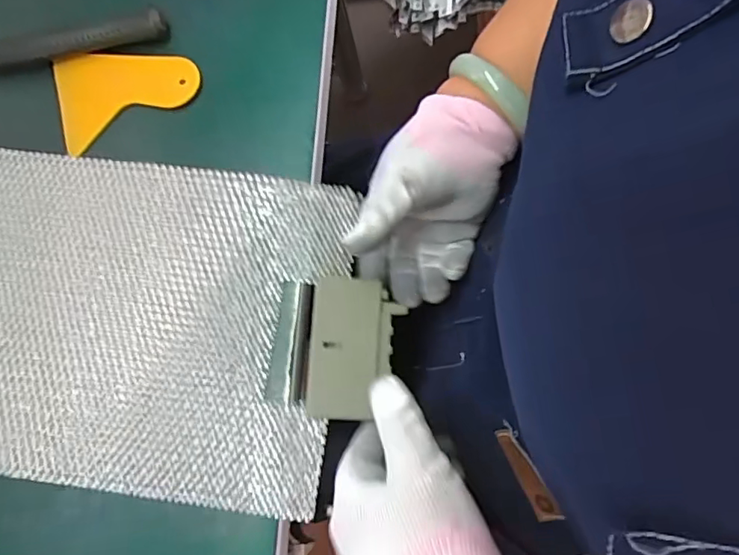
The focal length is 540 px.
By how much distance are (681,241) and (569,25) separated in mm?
93

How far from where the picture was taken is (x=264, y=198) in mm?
356

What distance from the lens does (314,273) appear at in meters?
0.347

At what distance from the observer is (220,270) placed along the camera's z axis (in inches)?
13.74

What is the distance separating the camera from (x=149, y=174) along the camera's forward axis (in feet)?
1.190

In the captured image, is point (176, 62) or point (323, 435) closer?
point (323, 435)

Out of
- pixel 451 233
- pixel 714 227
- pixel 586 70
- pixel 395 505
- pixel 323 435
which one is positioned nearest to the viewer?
pixel 714 227

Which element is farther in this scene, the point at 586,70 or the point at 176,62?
the point at 176,62

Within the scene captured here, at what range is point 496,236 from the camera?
0.333 meters

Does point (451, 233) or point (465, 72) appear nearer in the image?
point (465, 72)

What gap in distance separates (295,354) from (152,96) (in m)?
0.206

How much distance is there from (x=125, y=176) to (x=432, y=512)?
28.3 cm

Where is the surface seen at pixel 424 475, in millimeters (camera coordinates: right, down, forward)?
(25, 88, 237)

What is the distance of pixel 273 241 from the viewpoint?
0.352 m

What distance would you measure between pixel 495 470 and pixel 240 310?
0.185m

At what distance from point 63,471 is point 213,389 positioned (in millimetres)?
95

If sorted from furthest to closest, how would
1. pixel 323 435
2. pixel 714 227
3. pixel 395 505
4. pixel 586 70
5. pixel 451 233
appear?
pixel 451 233 → pixel 323 435 → pixel 395 505 → pixel 586 70 → pixel 714 227

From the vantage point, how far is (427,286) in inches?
13.82

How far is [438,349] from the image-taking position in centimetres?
38.7

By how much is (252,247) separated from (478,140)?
0.510 feet

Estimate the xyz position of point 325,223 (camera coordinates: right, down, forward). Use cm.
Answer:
(-2.8, -3.5, 35.5)

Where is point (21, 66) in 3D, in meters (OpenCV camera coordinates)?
(-0.242, -0.146, 0.403)

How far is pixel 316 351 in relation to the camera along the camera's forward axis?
0.331m
